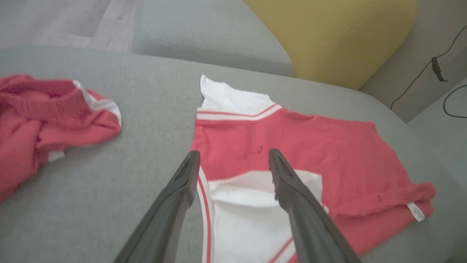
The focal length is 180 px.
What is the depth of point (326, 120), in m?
0.37
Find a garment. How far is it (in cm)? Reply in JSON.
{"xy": [346, 164], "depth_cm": 30.6}
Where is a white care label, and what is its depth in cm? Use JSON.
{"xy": [416, 211], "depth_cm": 28.9}
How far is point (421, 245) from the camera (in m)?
0.28
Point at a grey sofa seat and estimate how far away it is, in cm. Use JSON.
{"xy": [205, 31], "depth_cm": 55.9}
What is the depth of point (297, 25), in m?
0.73
